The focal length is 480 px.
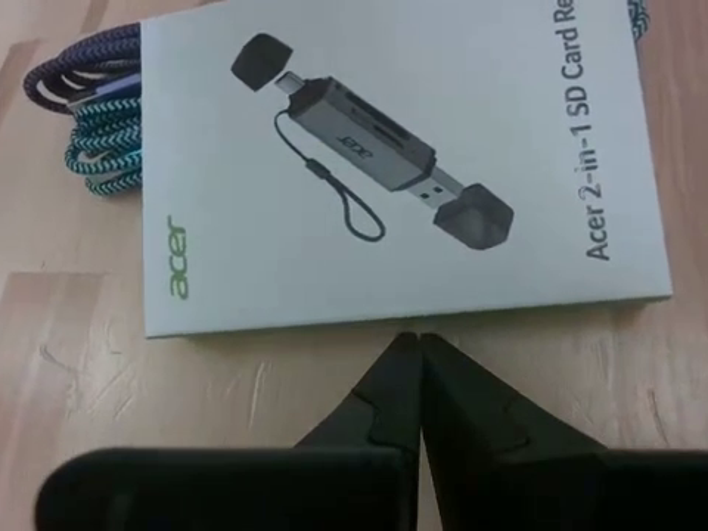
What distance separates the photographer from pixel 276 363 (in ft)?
0.397

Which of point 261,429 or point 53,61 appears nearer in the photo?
point 261,429

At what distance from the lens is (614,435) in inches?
3.73

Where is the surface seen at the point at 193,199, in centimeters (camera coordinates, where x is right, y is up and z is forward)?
(-3.8, 1.6, 11.7)

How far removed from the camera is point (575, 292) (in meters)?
0.092

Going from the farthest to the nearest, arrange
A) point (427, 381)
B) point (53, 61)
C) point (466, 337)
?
point (53, 61) → point (466, 337) → point (427, 381)

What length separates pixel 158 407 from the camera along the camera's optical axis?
0.126m

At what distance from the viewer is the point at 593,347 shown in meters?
0.101

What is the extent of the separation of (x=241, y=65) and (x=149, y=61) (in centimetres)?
2.7

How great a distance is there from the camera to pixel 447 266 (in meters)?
0.099

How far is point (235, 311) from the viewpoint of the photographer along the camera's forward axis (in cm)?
11.1

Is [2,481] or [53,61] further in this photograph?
[53,61]

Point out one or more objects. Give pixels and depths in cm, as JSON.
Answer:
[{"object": "flat white box", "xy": [401, 162], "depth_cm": 10.4}]

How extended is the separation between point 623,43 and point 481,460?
0.088 m

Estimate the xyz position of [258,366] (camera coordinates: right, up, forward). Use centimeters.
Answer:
(-2.4, -2.6, 12.2)

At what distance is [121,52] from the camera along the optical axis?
15.5 cm

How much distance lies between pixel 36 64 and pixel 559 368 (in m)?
0.218

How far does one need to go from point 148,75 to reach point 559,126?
10.2 centimetres
